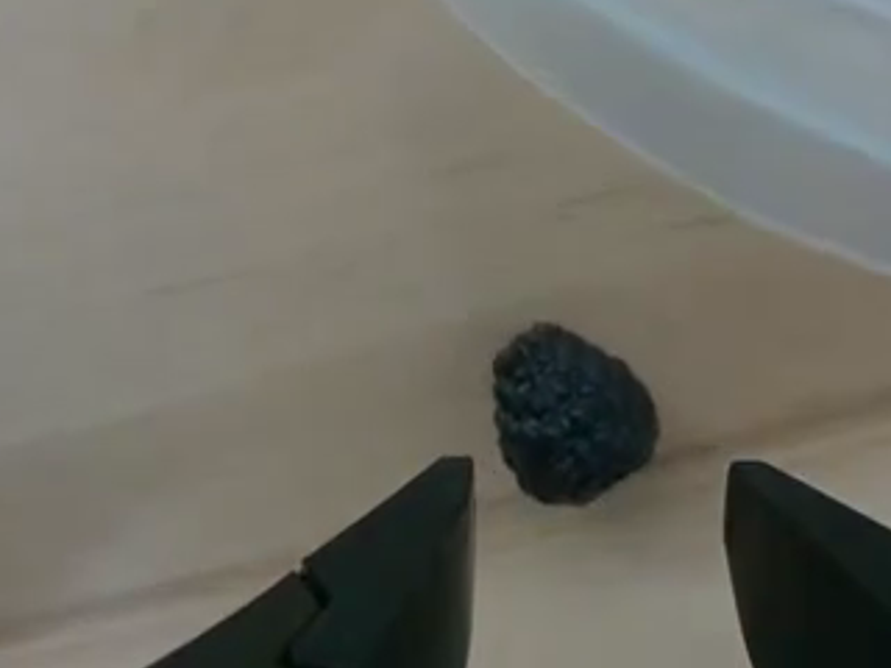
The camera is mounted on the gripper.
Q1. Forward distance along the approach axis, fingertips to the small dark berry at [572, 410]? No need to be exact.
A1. 3 cm

